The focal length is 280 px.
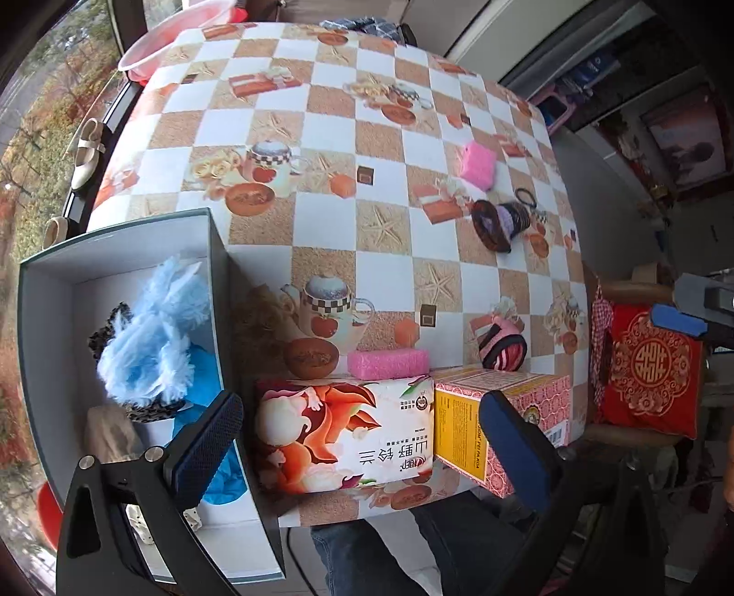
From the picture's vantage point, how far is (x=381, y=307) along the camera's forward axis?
29.4 centimetres

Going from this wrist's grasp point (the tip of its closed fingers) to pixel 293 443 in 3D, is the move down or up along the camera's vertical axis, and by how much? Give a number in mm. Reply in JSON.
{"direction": "down", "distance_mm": 63}

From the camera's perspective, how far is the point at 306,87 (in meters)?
0.292

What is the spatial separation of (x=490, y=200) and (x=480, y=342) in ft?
0.685

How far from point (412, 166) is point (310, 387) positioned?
0.955ft

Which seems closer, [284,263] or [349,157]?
[284,263]

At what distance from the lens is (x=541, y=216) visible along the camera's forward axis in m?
0.395

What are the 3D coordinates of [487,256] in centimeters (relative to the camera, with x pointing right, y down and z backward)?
(17.0, -7.5, -34.4)

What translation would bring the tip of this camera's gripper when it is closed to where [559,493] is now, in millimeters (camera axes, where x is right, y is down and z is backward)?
(52, 12, 83)

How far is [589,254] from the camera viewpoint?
4.401 feet

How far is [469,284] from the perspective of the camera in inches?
12.99

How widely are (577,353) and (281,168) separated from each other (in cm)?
54.5

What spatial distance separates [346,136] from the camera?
30.1 centimetres

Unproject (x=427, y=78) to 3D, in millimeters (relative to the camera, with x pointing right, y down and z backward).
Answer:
(117, -408, -354)

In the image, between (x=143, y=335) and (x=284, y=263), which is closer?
(x=143, y=335)

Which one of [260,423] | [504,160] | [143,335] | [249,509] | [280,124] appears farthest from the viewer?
[504,160]

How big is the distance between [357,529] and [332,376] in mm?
384

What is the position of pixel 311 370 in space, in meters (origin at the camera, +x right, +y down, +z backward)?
(-0.047, 0.056, -0.267)

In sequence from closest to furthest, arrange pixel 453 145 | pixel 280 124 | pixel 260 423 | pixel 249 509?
pixel 260 423 → pixel 249 509 → pixel 280 124 → pixel 453 145

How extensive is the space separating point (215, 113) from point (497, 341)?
450 mm

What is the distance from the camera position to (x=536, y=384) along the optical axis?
16.9 centimetres

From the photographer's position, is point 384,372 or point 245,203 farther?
point 245,203

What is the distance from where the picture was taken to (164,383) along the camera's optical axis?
0.142 metres

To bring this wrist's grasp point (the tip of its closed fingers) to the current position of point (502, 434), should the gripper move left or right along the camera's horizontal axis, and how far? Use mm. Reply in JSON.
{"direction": "right", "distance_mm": 51}

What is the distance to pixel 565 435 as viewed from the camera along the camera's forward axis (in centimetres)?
16.7

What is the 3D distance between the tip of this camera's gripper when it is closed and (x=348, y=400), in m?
0.086

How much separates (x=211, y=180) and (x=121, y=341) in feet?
0.660
